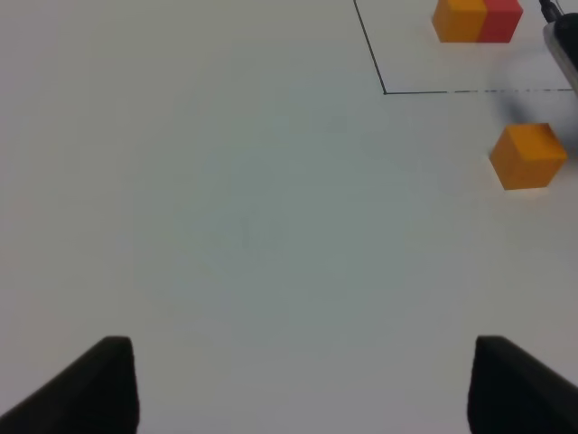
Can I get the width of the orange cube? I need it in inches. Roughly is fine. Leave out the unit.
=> 2
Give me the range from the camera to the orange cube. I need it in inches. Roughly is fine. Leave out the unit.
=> 15
